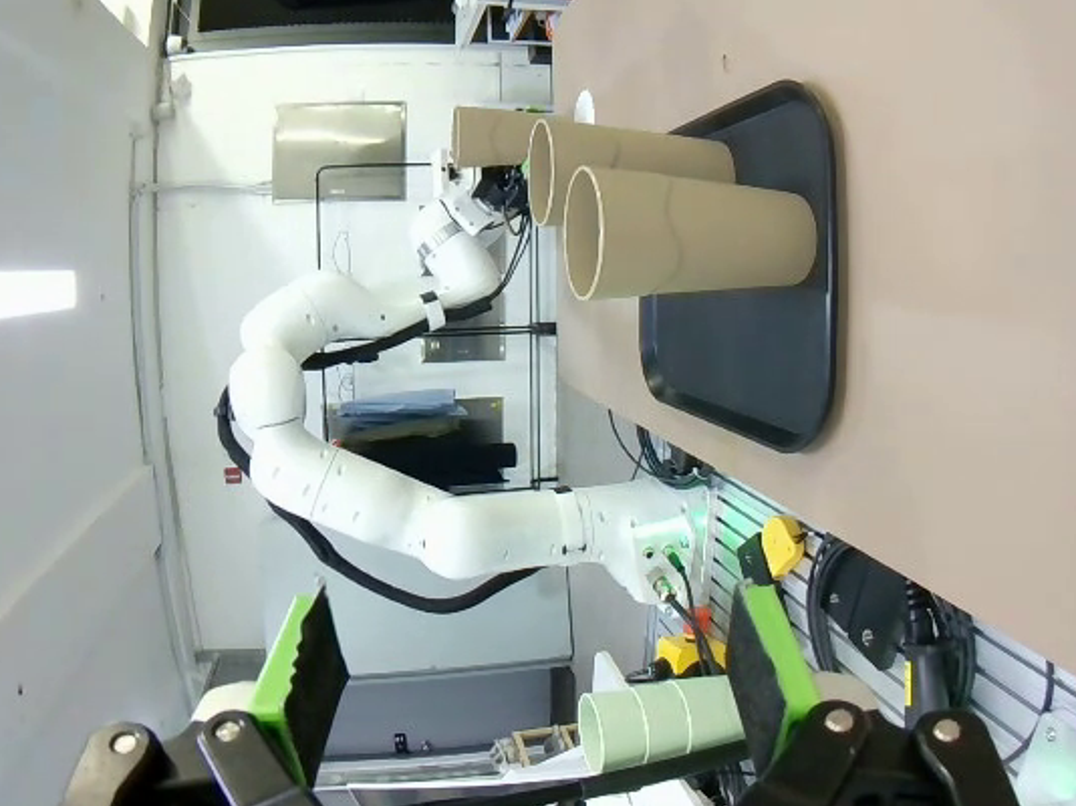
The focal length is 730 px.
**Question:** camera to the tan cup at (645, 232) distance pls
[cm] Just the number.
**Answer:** 42.5

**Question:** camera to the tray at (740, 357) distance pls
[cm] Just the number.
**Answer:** 57.6

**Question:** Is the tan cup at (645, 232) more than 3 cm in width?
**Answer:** yes

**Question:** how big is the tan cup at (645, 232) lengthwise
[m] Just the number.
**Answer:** 0.172

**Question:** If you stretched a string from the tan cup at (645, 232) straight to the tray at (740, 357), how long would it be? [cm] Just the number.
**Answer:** 19.5

